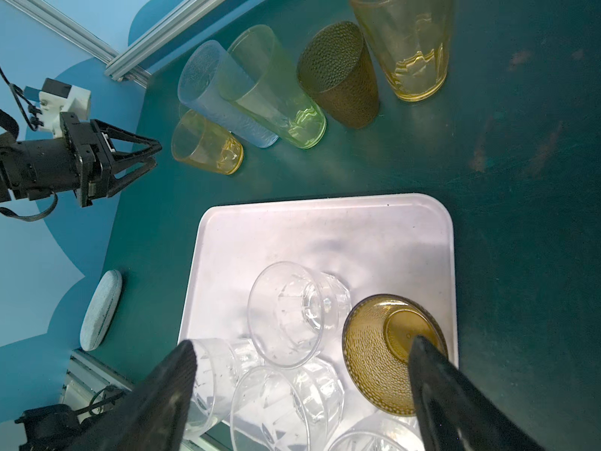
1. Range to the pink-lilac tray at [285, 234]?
357 mm
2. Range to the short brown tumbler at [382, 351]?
252 mm
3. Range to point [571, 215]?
210 mm
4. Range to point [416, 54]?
224 mm
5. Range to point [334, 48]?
262 mm
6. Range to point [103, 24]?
601 mm
